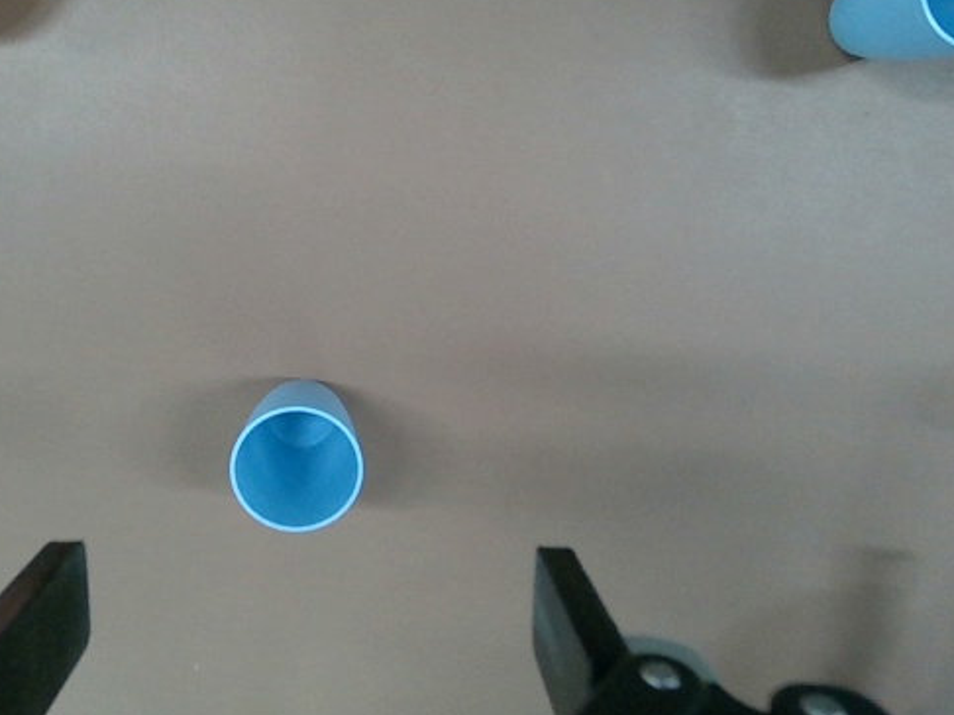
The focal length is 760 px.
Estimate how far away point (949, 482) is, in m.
0.567
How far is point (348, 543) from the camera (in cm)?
57.0
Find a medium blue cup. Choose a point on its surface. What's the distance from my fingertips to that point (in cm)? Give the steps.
Where the fingertips would meet: at (318, 564), depth: about 16.4 cm
Medium blue cup: at (295, 470), depth: about 51.7 cm
Ahead = object depth - fingertip depth = 51.7 - 16.4 = 35.3 cm
Right of the fingertips: about -3.9 cm
Down from the fingertips: about 6.4 cm
Total distance = sqrt(ahead^2 + right^2 + down^2) = sqrt(35.3^2 + (-3.9)^2 + 6.4^2) = 36.1 cm
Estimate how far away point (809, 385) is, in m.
0.554
